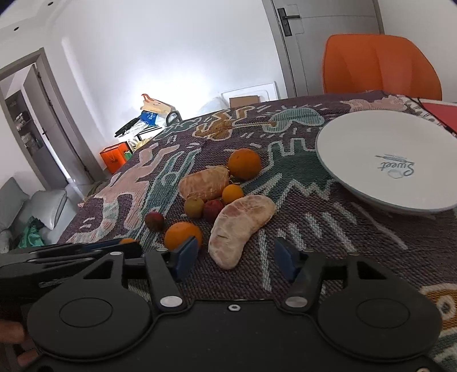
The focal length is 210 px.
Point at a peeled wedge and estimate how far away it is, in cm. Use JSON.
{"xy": [240, 229], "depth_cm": 19.9}
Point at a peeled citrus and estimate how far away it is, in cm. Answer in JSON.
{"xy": [204, 183], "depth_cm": 26.1}
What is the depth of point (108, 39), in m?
1.454
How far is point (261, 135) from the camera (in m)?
0.361
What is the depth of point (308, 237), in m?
0.181
